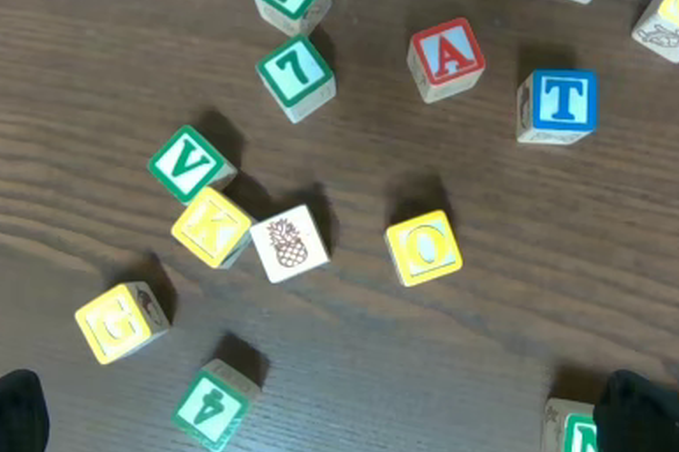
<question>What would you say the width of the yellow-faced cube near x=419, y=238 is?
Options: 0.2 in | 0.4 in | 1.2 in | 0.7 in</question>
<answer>1.2 in</answer>
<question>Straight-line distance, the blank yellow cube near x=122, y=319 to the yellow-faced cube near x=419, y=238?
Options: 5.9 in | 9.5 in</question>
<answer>5.9 in</answer>
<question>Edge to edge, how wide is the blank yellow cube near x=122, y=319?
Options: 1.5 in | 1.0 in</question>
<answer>1.5 in</answer>
